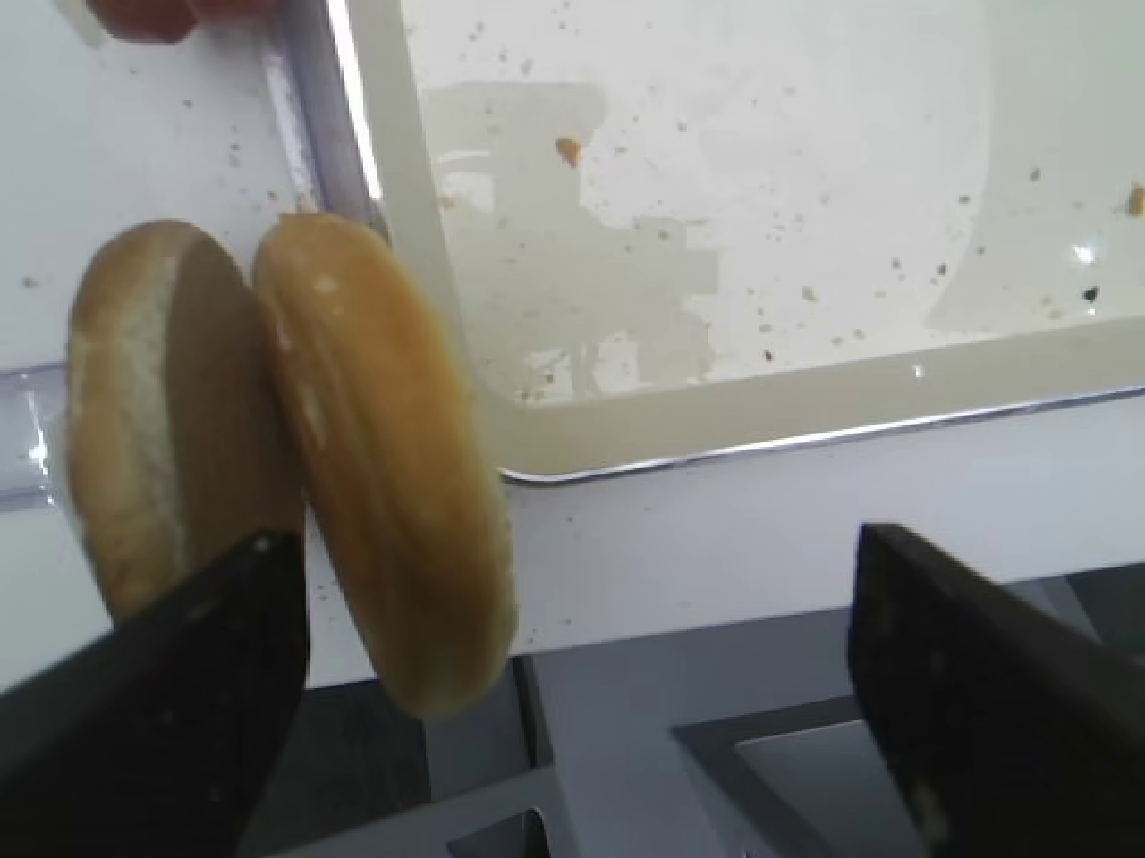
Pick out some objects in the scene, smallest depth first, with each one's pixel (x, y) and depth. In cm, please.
bread roll: [405, 494], 12.7 cm
bread roll: [179, 449], 13.4 cm
white tray: [650, 231], 20.8 cm

